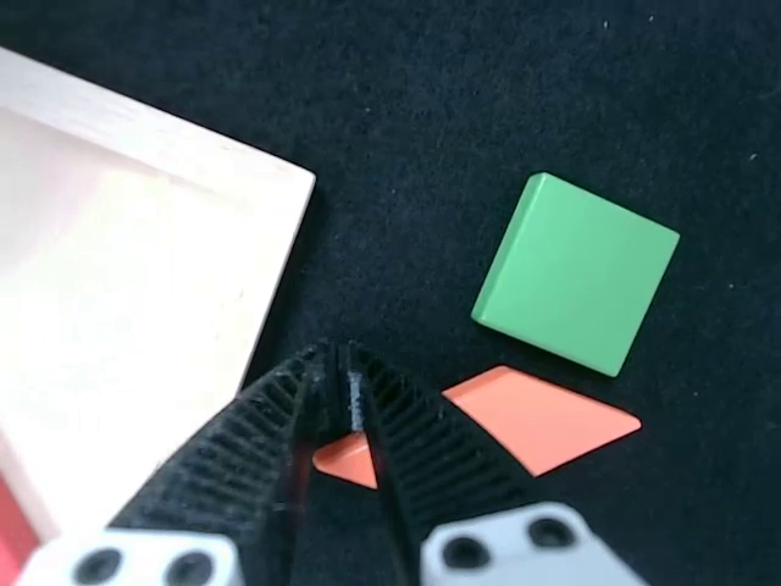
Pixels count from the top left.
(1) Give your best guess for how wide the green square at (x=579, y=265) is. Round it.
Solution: Somewhere near 4 cm.
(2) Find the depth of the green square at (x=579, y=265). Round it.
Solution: Roughly 12 cm from the viewpoint.
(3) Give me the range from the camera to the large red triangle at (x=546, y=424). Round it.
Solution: Looks like 13 cm.
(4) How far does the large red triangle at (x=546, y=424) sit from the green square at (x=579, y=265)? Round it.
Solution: Estimated: 4 cm.
